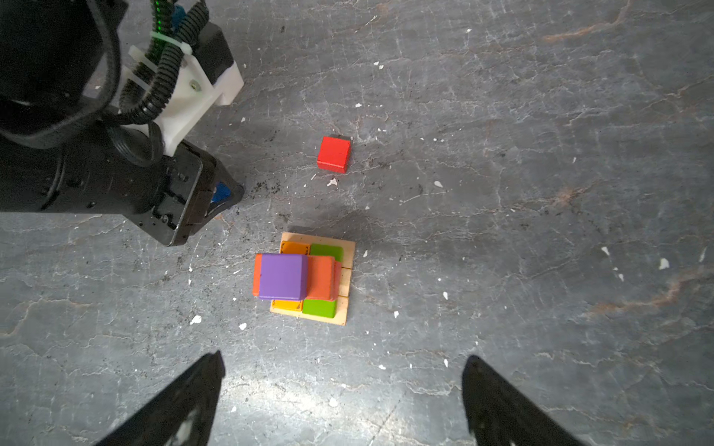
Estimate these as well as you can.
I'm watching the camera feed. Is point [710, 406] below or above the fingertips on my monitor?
below
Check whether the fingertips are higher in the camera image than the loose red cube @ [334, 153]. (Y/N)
N
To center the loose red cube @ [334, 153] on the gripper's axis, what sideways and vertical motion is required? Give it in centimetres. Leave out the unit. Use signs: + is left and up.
(+0.5, +3.1)
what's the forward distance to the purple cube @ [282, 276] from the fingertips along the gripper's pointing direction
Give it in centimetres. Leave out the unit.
7.6
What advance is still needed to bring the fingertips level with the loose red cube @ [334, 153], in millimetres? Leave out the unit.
203
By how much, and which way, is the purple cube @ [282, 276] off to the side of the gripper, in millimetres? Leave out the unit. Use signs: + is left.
+39
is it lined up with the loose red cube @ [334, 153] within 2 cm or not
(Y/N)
N
